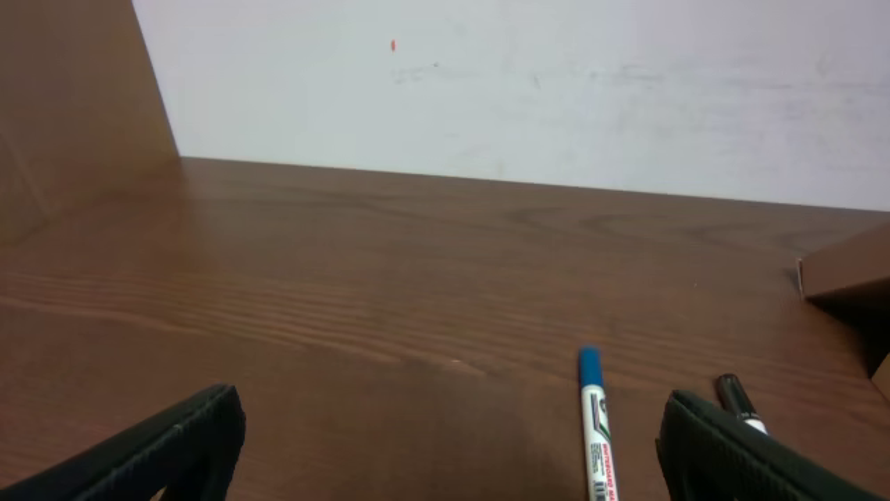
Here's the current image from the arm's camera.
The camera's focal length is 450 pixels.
Would the black marker at (730, 391) sit on the left once the photo is rotated through 180 degrees?
=> yes
If the camera panned right, would the black marker at (730, 391)'s distance from the centre of the view grow?
=> no
